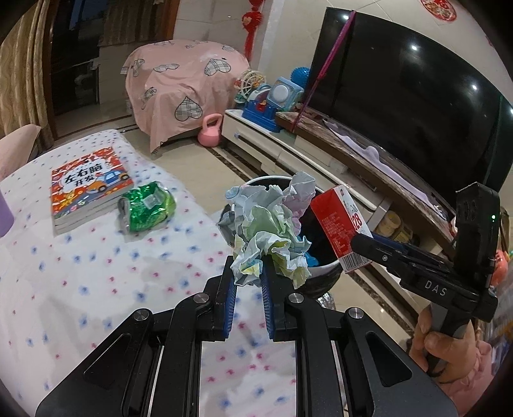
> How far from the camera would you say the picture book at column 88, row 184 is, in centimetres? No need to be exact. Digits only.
26
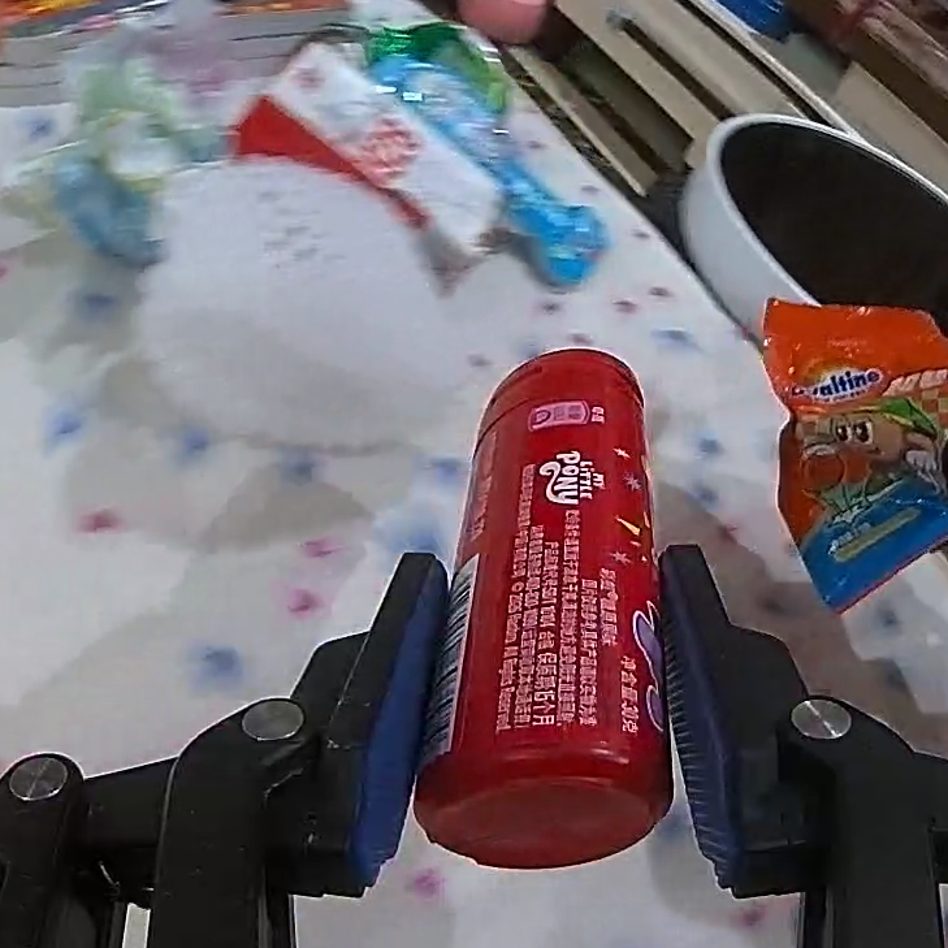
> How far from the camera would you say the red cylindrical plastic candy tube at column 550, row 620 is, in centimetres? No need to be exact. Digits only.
9
